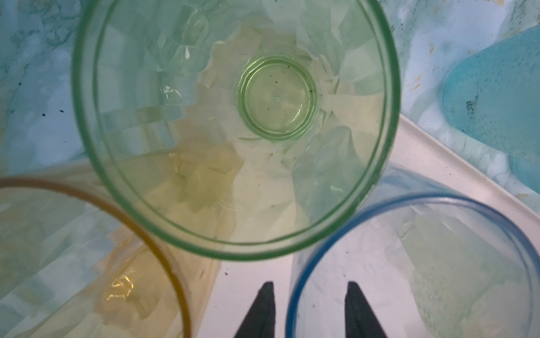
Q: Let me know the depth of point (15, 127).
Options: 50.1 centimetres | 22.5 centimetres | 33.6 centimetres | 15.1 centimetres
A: 22.5 centimetres
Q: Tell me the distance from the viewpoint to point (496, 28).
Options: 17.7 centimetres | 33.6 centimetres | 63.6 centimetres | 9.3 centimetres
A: 17.7 centimetres
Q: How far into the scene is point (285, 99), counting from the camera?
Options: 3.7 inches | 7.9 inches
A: 7.9 inches
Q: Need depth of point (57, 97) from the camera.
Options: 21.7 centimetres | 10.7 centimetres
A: 21.7 centimetres
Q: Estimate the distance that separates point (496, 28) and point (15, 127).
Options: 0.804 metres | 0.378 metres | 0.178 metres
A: 0.378 metres
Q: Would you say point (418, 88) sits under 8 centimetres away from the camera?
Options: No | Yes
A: No
